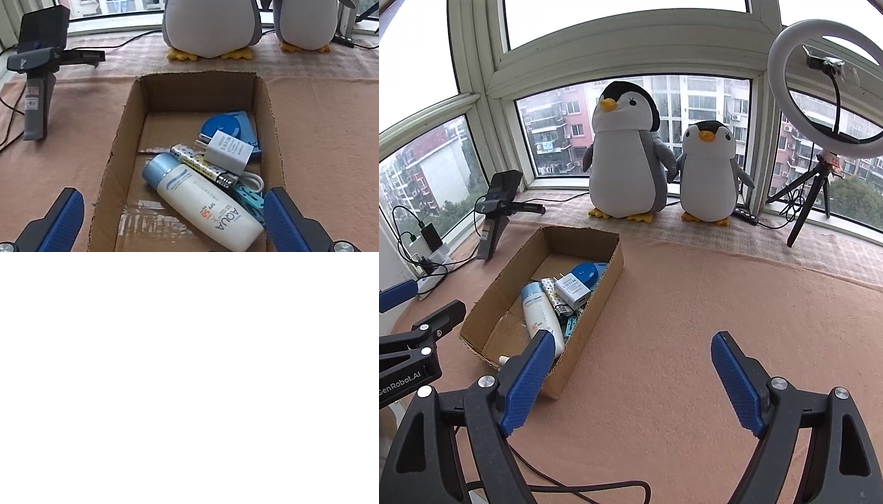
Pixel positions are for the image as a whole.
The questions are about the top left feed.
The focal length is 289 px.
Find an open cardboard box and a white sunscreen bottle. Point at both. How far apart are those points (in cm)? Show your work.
Open cardboard box: at (105, 177), depth ≈ 27.6 cm
White sunscreen bottle: at (204, 201), depth ≈ 27.6 cm
Difference across the image ≈ 10.0 cm
Depth difference = 27.6 - 27.6 = 0.0 cm
Straight-line distance = √(difference across the image² + depth difference²) = √(10.0² + 0.0²) = 10.0 cm
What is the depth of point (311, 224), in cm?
8.3
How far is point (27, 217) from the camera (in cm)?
31.4
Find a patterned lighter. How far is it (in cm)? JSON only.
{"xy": [204, 163], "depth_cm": 31.3}
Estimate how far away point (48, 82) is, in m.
0.433
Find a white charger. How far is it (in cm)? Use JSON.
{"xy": [229, 152], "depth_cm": 30.3}
